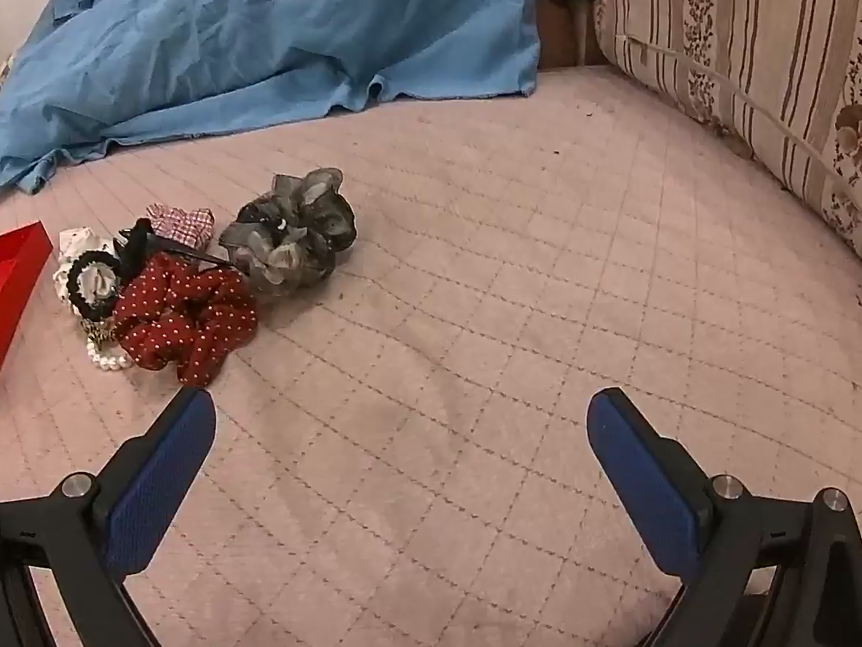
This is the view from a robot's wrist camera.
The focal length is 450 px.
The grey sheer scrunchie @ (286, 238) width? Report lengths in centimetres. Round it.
About 9 centimetres.
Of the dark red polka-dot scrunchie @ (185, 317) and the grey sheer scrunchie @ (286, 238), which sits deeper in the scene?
The grey sheer scrunchie.
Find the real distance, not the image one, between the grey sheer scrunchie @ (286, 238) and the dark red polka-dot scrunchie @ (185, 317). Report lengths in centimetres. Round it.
About 9 centimetres.
